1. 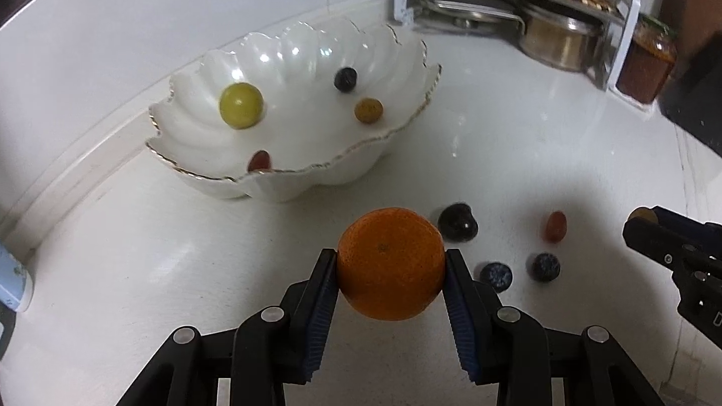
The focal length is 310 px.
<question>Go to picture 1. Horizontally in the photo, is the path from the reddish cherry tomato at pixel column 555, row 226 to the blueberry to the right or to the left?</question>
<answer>left</answer>
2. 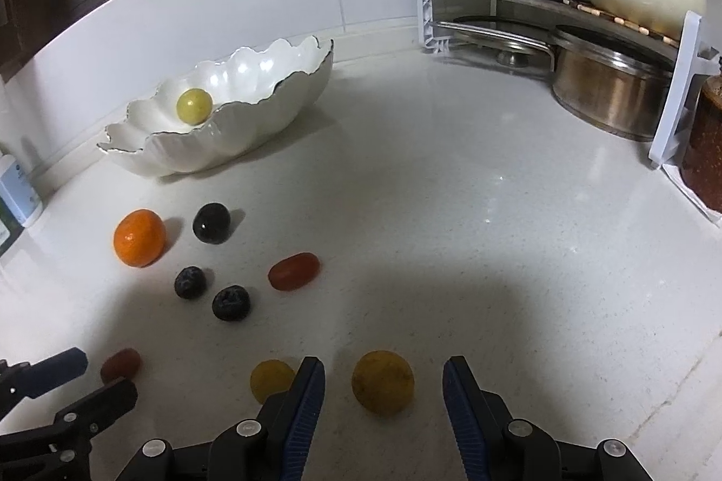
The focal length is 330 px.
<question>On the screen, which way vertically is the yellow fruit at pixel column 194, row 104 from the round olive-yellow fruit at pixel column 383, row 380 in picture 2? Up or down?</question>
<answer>up</answer>
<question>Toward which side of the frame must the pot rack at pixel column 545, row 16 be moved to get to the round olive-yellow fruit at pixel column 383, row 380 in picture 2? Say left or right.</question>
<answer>left</answer>
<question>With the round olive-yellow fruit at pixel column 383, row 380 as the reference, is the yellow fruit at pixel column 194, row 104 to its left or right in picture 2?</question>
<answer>left</answer>
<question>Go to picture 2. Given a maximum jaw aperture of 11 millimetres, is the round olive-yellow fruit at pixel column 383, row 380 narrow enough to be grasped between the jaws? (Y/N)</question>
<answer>N</answer>
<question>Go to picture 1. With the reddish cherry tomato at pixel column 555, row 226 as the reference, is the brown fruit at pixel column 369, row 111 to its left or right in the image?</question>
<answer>left</answer>
